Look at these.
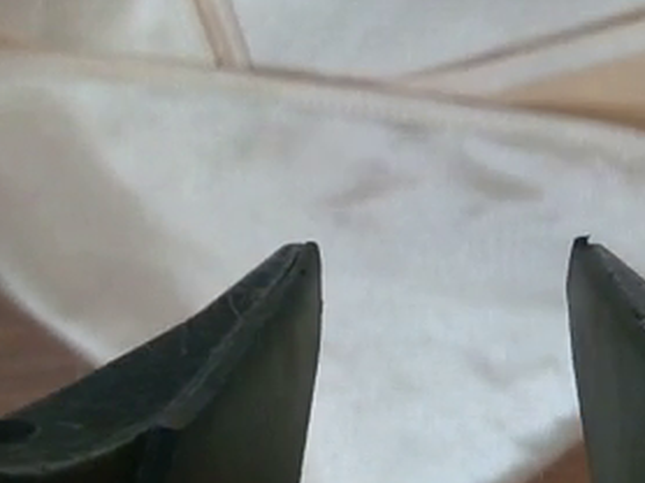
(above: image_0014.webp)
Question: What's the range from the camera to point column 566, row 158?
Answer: 229 millimetres

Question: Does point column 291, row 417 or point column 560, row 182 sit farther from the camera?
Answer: point column 560, row 182

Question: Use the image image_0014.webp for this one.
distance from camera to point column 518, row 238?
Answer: 244 millimetres

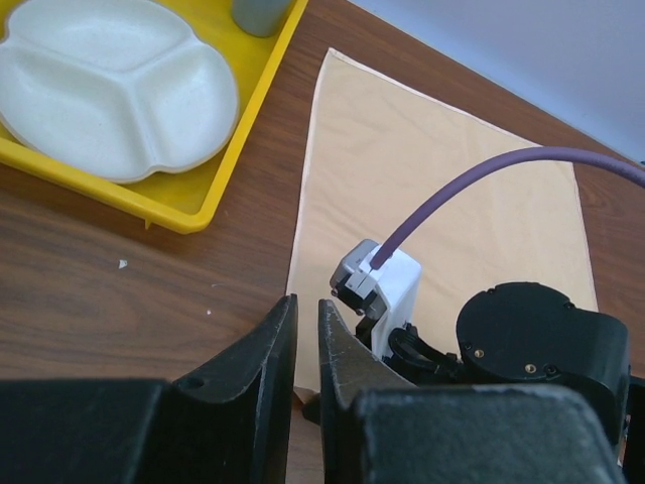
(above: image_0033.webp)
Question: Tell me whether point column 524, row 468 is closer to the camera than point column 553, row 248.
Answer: yes

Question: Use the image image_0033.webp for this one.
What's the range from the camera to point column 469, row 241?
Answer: 531 millimetres

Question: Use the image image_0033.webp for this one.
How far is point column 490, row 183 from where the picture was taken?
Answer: 588 millimetres

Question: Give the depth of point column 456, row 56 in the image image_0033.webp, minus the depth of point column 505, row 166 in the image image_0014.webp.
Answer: 452 millimetres

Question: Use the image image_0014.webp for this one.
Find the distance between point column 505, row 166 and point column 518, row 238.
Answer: 21 millimetres

